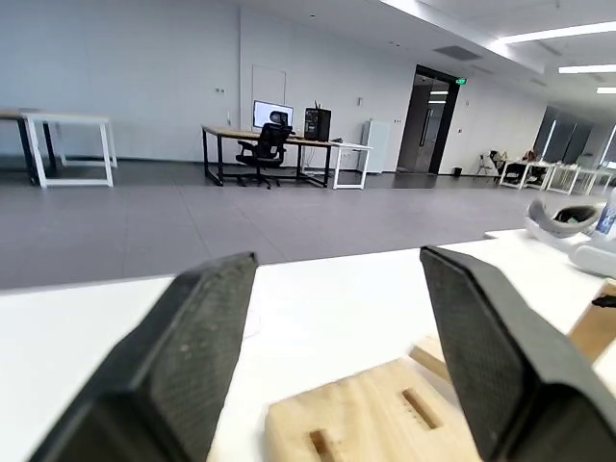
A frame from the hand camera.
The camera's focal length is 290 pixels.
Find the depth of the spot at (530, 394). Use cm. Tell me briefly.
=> Its depth is about 5.1 centimetres.
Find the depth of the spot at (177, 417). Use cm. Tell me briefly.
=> Its depth is about 5.7 centimetres.
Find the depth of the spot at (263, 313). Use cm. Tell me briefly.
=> Its depth is about 38.5 centimetres.
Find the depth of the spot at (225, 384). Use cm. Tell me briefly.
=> Its depth is about 7.5 centimetres.
